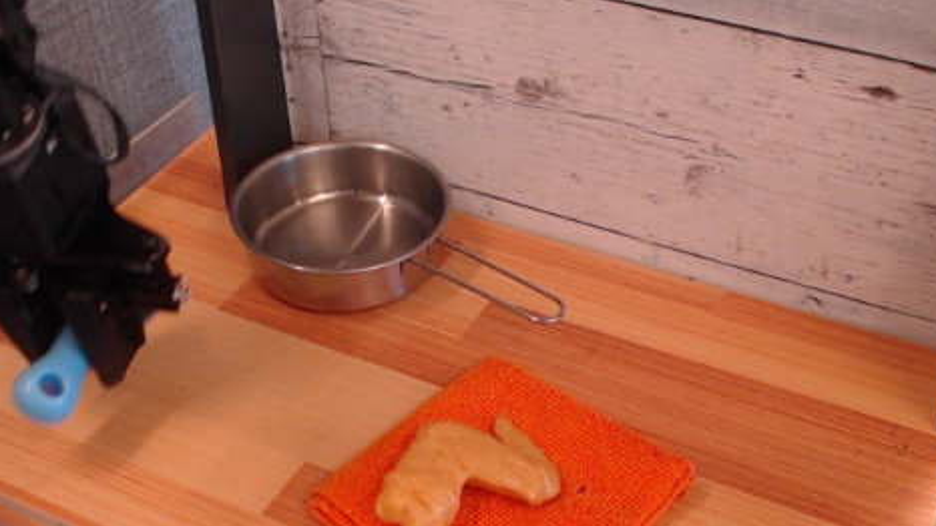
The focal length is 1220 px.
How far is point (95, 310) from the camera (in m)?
0.43
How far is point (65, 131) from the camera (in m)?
0.42
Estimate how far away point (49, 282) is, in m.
0.44
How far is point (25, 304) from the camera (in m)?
0.45
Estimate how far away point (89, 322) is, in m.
0.44
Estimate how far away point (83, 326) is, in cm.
44.3
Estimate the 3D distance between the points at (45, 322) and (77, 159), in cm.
6.9
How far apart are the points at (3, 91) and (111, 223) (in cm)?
6.2
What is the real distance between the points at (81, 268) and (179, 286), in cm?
3.5
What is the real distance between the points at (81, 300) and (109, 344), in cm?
2.2
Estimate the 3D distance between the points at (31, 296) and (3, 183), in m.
0.06
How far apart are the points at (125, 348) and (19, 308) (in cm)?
4.2
